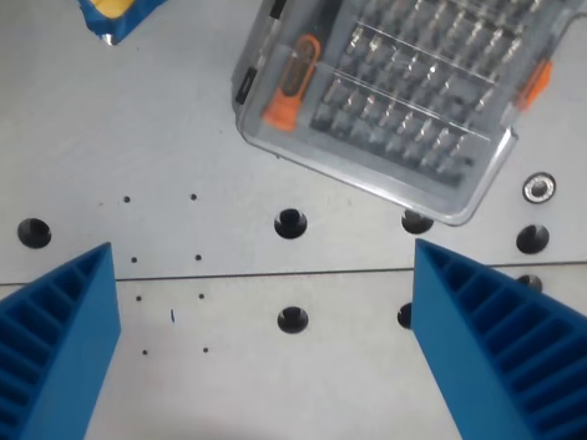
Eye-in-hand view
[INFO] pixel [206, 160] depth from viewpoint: 39.7 cm
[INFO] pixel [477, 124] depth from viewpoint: 37.9 cm
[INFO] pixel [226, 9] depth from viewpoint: 36.9 cm
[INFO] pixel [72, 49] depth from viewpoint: 37.3 cm
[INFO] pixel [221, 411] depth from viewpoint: 45.7 cm
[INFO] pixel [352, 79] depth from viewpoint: 36.7 cm
